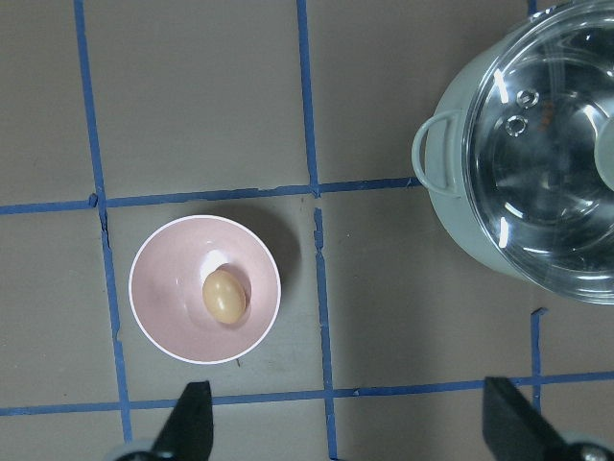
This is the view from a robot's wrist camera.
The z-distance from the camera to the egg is 468 millimetres.
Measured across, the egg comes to 47 millimetres.
